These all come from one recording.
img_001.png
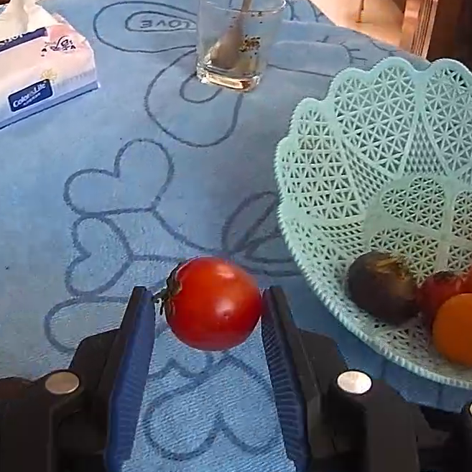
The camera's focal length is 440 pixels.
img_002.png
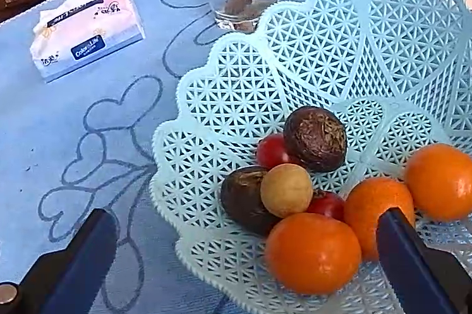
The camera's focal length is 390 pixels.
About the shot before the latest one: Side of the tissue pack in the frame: left.
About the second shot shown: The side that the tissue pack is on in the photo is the left.
